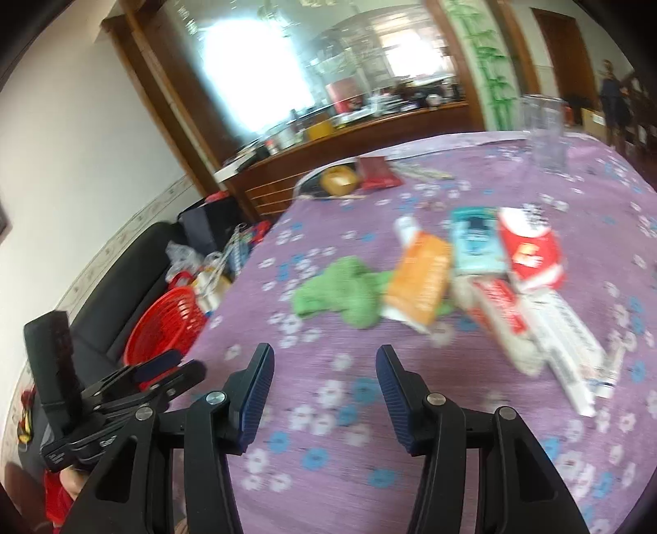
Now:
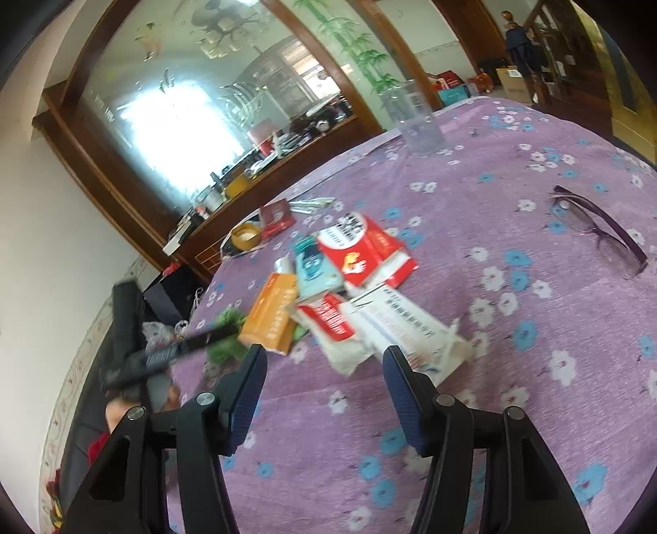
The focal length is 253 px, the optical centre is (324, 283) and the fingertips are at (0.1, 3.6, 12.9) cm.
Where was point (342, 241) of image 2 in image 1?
[523, 227]
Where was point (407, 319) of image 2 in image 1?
[573, 330]
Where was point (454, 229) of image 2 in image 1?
[590, 257]
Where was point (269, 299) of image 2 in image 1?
[420, 261]
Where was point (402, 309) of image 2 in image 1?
[571, 319]
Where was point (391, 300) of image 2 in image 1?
[560, 306]
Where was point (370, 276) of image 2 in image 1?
[538, 274]
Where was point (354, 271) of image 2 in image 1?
[526, 263]
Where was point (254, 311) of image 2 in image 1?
[401, 271]
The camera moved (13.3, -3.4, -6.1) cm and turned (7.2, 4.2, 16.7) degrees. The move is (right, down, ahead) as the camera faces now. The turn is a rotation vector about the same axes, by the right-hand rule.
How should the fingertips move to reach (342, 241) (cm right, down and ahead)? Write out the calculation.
Same point in image 1: (523, 227)
Lens distortion: too large to triangulate
Estimated depth: about 25.3 cm
Right of the camera = (x - centre x) * depth / focal length = (342 - 324) * 25.3 / 253 = 1.8 cm
Down from the camera = (y - centre y) * depth / focal length = (241 - 283) * 25.3 / 253 = -4.2 cm
From the fingertips = (right, down, depth) - fingertips = (1.8, -4.2, 25.3) - (0.1, 3.6, 12.9) = (1.7, -7.8, 12.4) cm
Between the fingers? no
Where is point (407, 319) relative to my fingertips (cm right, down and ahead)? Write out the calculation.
Same point in image 1: (573, 330)
Lens distortion: too large to triangulate
Estimated depth: about 19.8 cm
Right of the camera: about 6.8 cm
Down from the camera: about 3.0 cm
From the fingertips = (right, down, depth) - fingertips = (6.8, 3.0, 19.8) - (0.1, 3.6, 12.9) = (6.7, -0.6, 6.9) cm
Between the fingers? no
